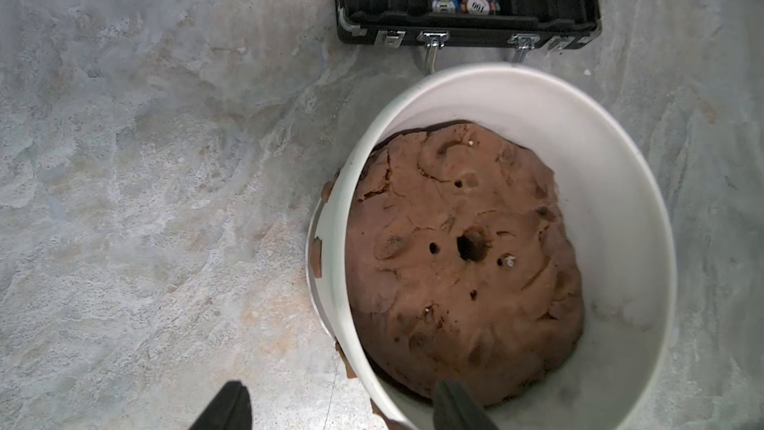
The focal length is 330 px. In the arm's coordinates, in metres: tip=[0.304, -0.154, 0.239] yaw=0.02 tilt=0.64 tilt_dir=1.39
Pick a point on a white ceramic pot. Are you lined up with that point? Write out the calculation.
White ceramic pot: pixel (577, 408)
Where the gripper would land if lowered vertically: (308, 303)
Offset right in the picture ≈ 0.148 m
Offset up in the picture ≈ -0.043 m
Picture right, in the arm's axes = (cos(yaw), sin(yaw)) = (cos(0.02), sin(0.02)) = (1.000, 0.020)
Picture up, in the arm's axes = (-sin(yaw), cos(yaw)) = (-0.020, 1.000)
Move = offset right × picture right + offset up × picture up = 0.148 × (1.000, 0.020) + (-0.043) × (-0.020, 1.000) = (0.149, -0.040) m
Goal = tip + move = (0.304, -0.154) + (0.149, -0.040) = (0.453, -0.194) m
Length of the move = √(0.149² + (-0.040)²) = 0.154 m
Lined up (within 0.02 m)? 0.154 ≥ 0.02, so no
